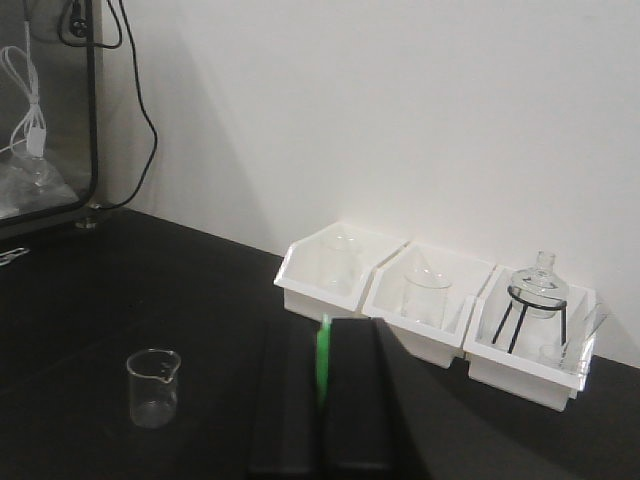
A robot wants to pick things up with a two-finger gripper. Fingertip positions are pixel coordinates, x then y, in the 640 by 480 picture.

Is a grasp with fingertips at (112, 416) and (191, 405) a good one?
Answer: No

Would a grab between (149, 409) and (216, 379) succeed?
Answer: No

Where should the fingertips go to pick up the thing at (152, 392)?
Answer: [[116, 387], [188, 380]]

